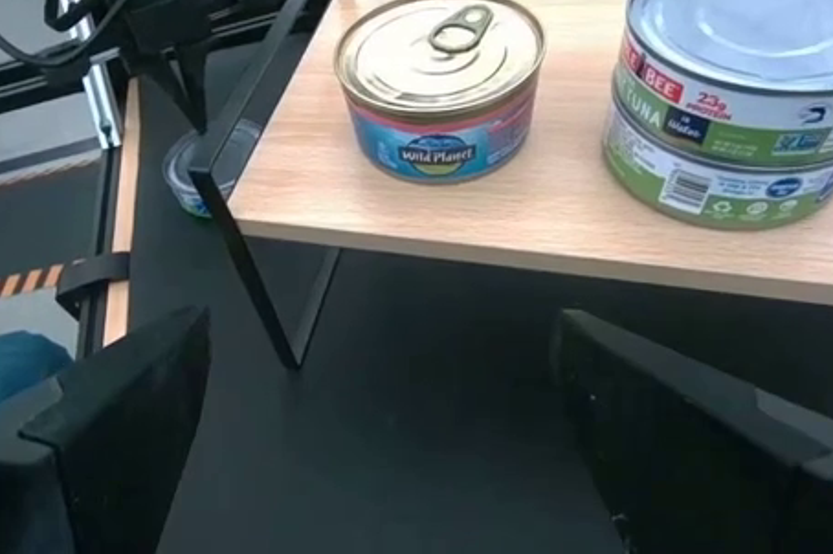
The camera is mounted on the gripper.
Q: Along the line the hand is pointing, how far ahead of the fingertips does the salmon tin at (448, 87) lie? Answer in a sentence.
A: Along the gripper's pointing direction, the salmon tin at (448, 87) lies ahead of the fingertips by 5.5 in.
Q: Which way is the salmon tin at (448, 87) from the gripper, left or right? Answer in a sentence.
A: To reach the salmon tin at (448, 87), the hand has to go right.
